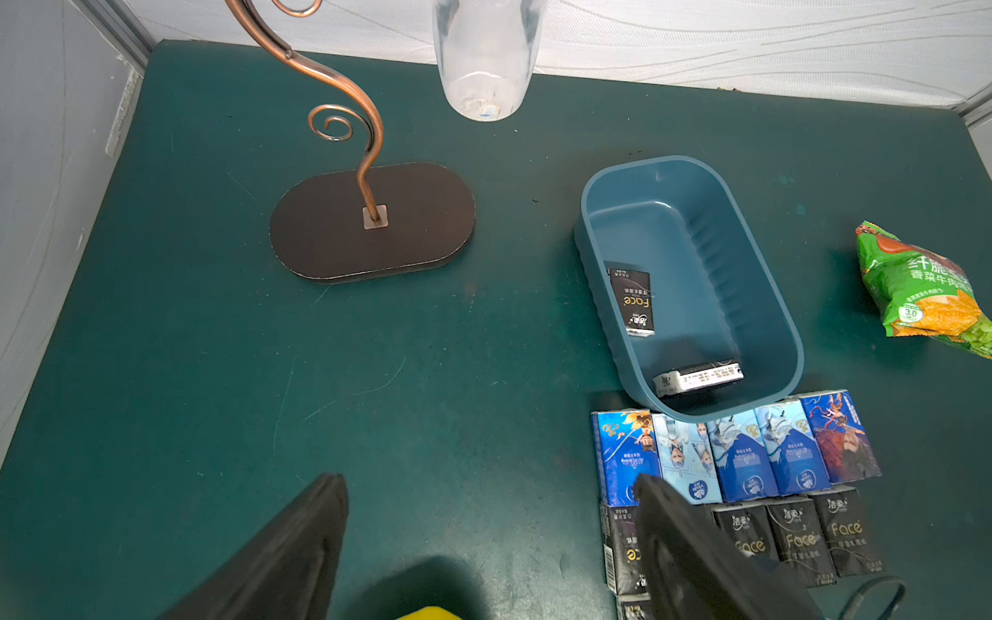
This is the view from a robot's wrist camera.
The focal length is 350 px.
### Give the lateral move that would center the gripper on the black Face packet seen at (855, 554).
Right: 12.8 in

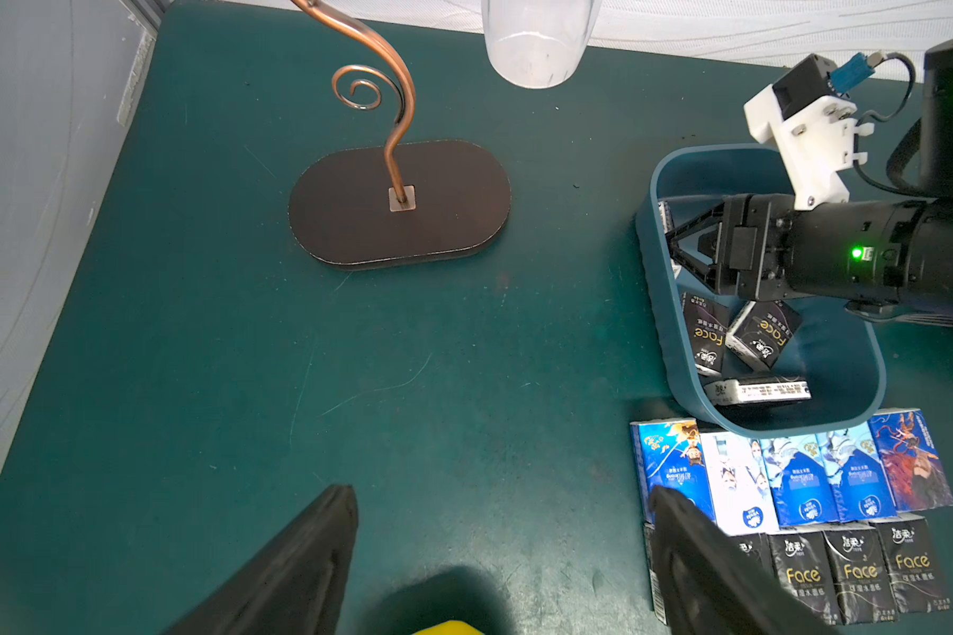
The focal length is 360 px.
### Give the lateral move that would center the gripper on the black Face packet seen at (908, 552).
Right: 13.1 in

